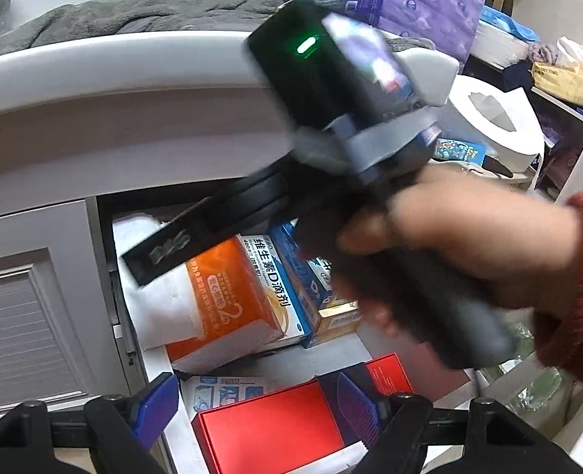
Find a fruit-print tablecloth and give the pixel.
Not in this picture.
